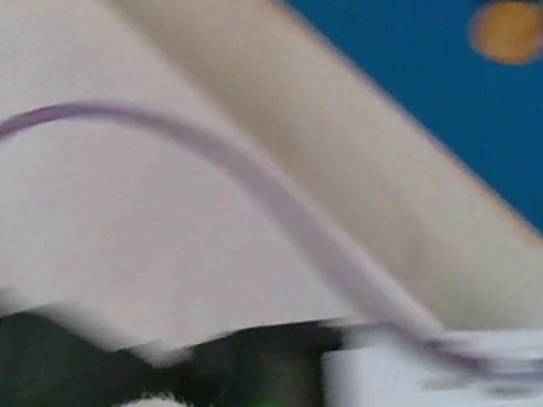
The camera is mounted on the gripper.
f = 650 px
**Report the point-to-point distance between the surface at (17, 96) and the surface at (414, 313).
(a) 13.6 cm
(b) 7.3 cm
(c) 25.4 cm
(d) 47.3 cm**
d

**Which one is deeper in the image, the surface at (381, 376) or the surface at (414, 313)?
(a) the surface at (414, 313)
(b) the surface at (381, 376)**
a

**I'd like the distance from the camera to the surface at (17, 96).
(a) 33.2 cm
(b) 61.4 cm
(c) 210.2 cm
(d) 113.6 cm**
b

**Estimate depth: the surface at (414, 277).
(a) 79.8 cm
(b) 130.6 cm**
a

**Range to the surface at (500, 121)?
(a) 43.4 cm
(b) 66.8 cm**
b

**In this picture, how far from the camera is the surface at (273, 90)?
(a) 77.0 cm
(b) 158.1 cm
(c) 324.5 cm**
a

